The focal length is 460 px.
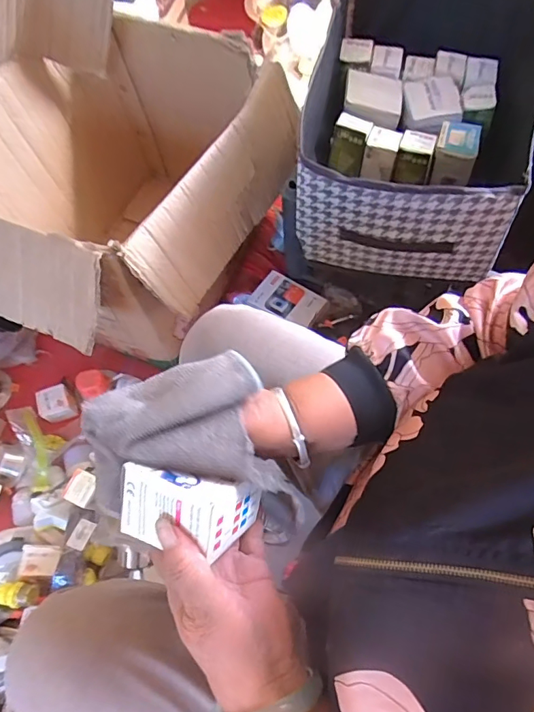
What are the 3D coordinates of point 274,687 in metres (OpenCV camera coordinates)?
(0.005, 0.205, 0.254)

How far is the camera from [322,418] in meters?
0.333

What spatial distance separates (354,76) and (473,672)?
88.6cm

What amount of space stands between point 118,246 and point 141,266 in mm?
38

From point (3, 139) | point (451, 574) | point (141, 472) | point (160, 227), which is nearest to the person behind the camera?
point (451, 574)

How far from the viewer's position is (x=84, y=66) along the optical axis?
102.9cm

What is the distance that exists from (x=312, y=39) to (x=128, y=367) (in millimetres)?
931

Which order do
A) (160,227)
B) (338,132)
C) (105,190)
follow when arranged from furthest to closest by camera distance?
1. (105,190)
2. (338,132)
3. (160,227)

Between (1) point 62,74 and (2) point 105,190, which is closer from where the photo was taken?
(1) point 62,74

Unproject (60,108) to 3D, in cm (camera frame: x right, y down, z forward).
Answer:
(-40.0, -46.7, 106.4)

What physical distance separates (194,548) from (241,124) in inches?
28.48

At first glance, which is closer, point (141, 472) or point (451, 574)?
point (451, 574)

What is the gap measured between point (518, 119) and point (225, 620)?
2.585 ft

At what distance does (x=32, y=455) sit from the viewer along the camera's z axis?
0.845m

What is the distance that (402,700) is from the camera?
0.658 feet

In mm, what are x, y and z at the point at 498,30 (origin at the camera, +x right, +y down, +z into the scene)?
(372, -496, 800)

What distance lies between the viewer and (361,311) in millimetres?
976

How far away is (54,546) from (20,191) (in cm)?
66.4

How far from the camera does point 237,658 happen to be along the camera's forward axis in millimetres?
249

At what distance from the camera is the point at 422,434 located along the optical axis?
282mm

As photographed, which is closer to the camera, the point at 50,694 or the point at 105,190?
the point at 50,694

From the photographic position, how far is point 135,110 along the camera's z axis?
45.40 inches

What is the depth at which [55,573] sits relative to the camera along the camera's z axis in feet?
2.365
